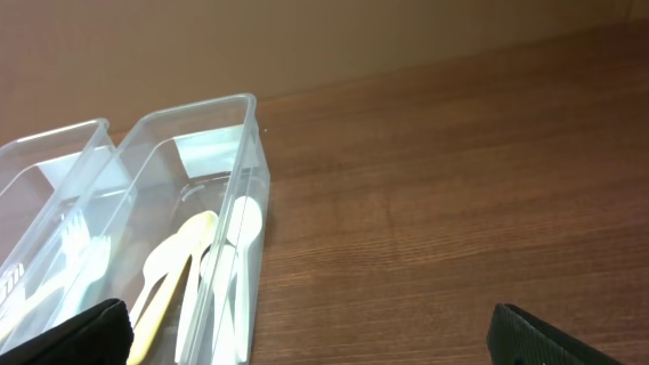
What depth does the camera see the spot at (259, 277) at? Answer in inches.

12.5in

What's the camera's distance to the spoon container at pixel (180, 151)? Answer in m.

0.423m

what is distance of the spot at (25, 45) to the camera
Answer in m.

0.529m

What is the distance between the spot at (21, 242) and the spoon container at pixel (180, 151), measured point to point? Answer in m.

0.184m

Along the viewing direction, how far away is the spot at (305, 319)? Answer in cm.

27.9cm

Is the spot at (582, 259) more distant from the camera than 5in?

Yes

